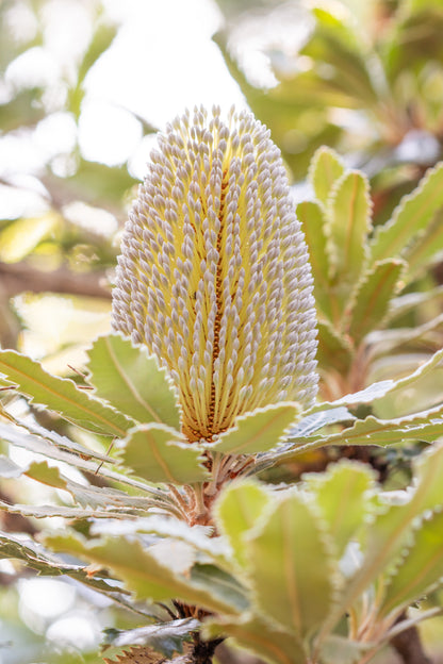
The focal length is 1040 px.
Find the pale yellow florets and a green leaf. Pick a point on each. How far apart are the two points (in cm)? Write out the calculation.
Pale yellow florets: at (218, 271), depth ≈ 44.2 cm
Green leaf: at (156, 573), depth ≈ 34.3 cm
Gap across the image ≈ 10.7 cm
Depth gap = 44.2 − 34.3 = 9.9 cm
Distance = √(gap across the image² + depth gap²) = √(10.7² + 9.9²) = 14.6 cm
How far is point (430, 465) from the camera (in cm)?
33.3
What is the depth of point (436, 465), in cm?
33.4
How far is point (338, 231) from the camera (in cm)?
58.2
